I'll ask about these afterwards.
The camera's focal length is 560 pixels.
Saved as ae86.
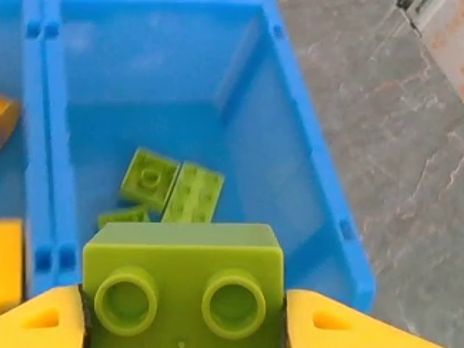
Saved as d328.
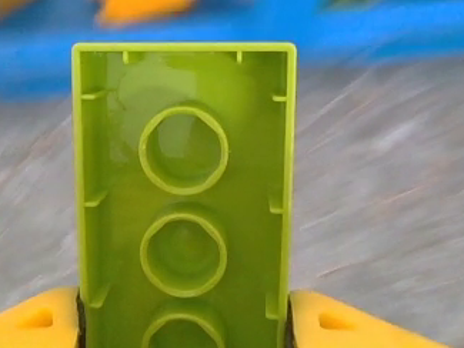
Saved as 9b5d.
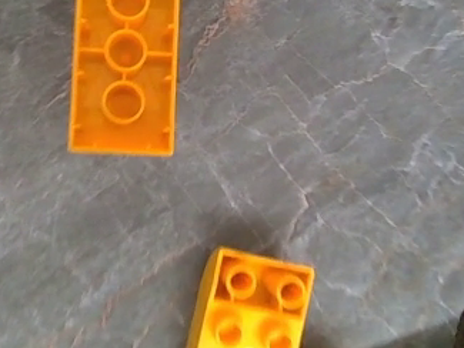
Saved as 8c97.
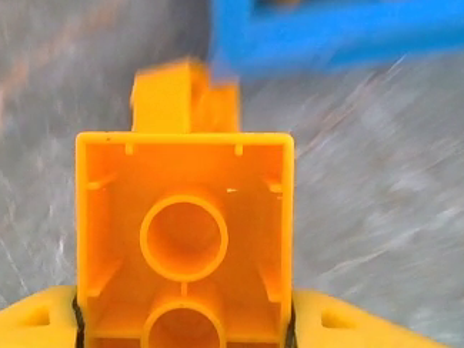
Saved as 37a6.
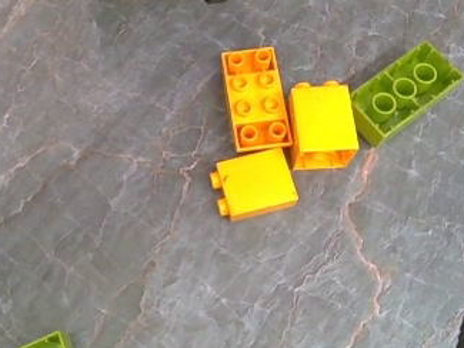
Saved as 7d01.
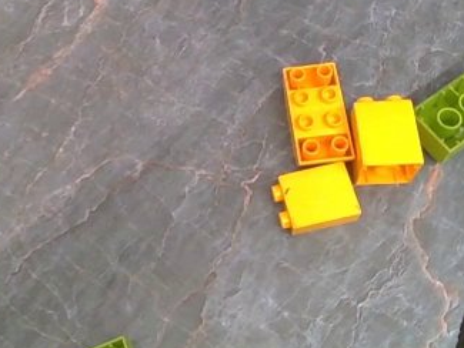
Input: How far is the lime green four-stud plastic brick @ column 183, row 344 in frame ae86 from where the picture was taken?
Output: 8.7 centimeters
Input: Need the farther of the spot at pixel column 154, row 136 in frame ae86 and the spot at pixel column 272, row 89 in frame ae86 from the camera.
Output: The spot at pixel column 154, row 136 in frame ae86
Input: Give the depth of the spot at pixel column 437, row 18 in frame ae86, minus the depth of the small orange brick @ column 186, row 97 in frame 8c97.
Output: 41.9 centimeters
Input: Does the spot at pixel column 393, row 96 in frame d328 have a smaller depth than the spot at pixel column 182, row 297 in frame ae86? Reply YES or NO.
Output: NO
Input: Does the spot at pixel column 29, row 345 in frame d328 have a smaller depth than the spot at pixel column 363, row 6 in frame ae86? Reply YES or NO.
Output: YES
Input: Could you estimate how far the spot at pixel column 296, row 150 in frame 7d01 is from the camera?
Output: 32.9 centimeters
